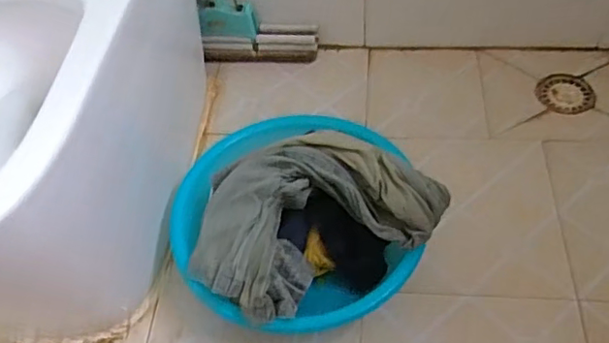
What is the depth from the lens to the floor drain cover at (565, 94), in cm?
108.4
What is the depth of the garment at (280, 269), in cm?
73.6
